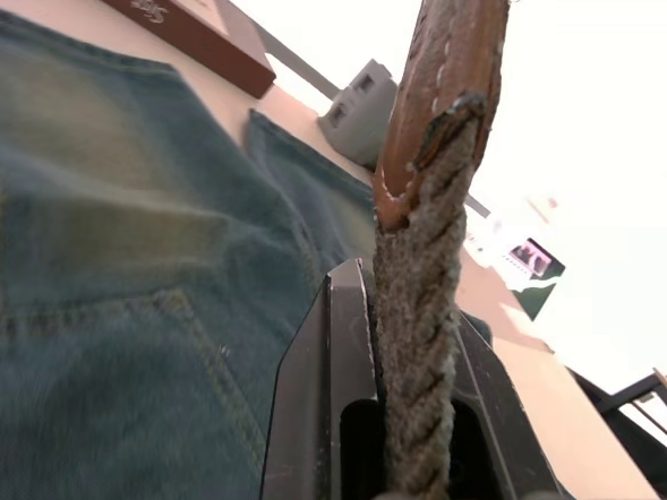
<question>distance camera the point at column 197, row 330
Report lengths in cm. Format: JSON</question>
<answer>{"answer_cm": 20.5}</answer>
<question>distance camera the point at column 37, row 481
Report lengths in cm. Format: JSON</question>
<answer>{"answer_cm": 13.0}</answer>
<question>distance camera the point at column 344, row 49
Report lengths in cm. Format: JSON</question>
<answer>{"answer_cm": 77.3}</answer>
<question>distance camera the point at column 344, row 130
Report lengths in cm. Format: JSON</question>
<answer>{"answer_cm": 55.7}</answer>
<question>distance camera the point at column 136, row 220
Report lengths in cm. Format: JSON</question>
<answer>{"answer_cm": 22.2}</answer>
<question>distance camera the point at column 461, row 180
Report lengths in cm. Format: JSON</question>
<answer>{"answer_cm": 5.7}</answer>
